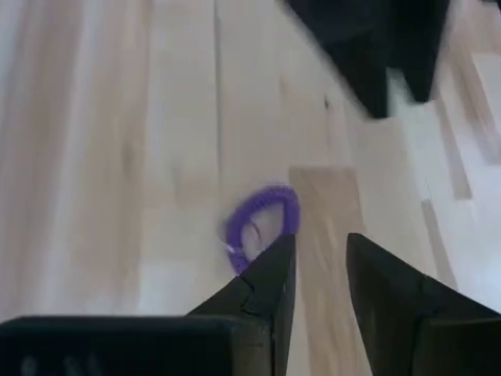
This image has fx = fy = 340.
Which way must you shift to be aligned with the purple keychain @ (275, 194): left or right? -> The purple keychain @ (275, 194)? left.
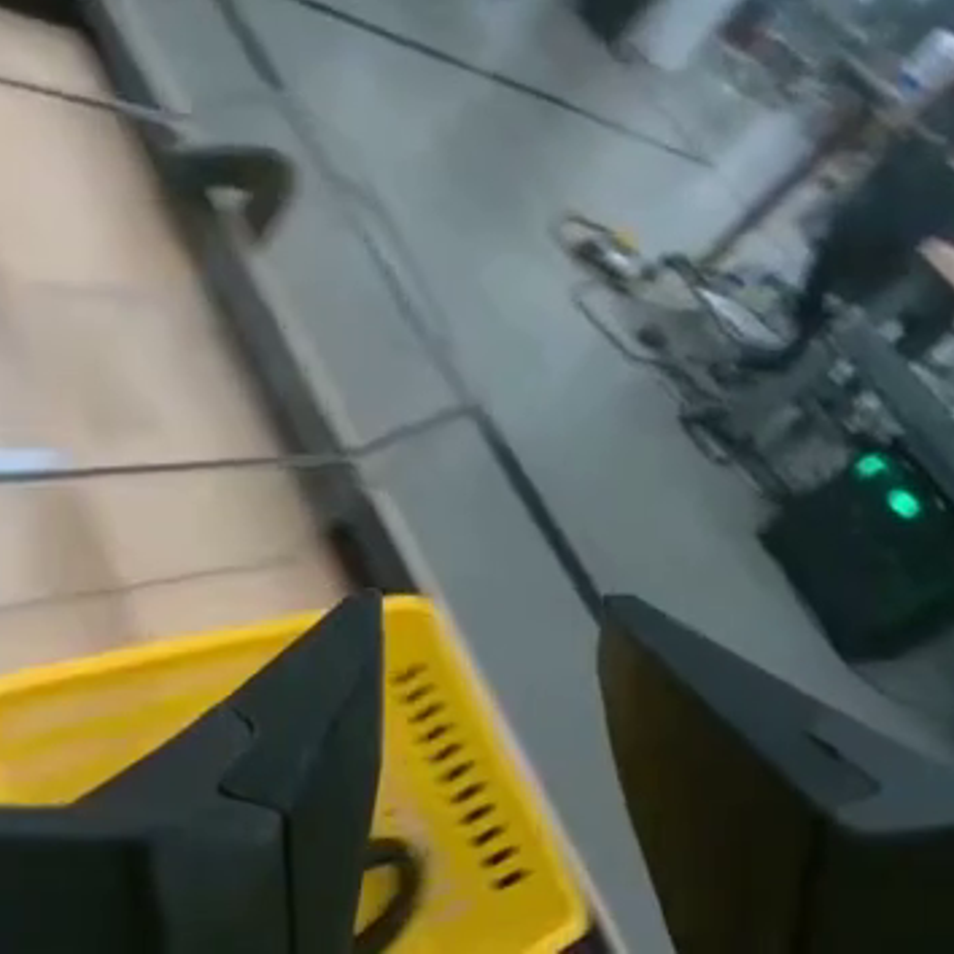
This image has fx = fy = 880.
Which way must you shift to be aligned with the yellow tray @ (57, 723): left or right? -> The yellow tray @ (57, 723)? left.
